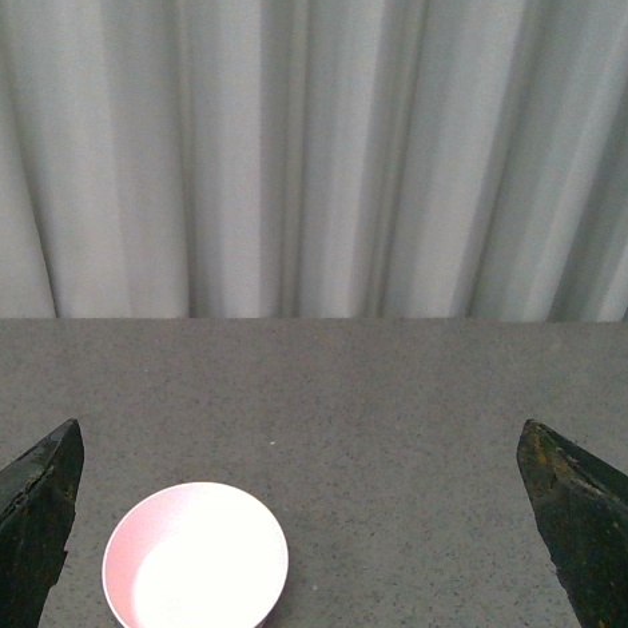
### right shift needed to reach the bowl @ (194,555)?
no

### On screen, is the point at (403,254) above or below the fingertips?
above

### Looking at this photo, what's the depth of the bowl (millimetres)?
about 398 mm

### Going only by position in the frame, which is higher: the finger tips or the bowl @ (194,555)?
the finger tips

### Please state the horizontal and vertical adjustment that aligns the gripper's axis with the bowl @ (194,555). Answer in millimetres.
left by 48 mm; down by 287 mm

